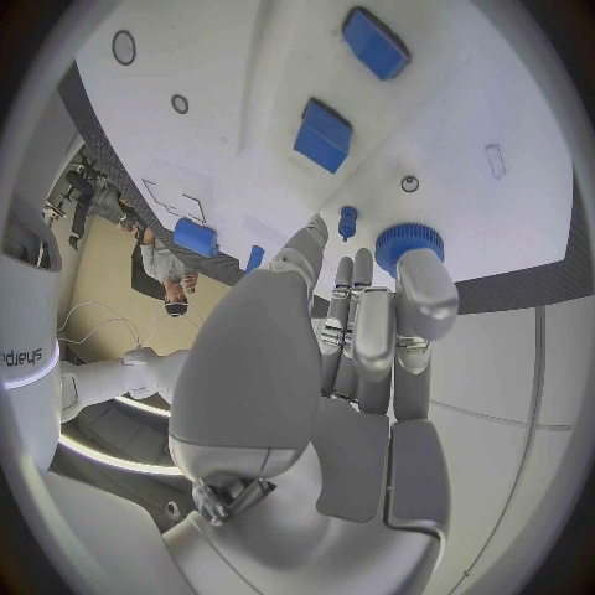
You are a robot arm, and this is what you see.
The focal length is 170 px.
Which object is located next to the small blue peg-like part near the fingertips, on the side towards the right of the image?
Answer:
A round blue part with a ridged edge is next to it.
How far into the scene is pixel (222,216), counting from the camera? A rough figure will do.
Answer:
Roughly 170mm
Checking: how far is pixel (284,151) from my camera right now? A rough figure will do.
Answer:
Roughly 80mm
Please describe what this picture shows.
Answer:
A fisheye view shows a grey and white robotic hand reaching towards several blue parts on a white surface, with people visible in the background.
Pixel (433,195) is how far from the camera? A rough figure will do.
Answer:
Roughly 75mm
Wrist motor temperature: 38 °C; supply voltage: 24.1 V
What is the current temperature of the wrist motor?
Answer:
The wrist motor temperature is 38 °C.
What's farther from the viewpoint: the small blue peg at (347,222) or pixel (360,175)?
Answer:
The small blue peg at (347,222)
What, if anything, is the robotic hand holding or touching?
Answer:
A blue gear-like part
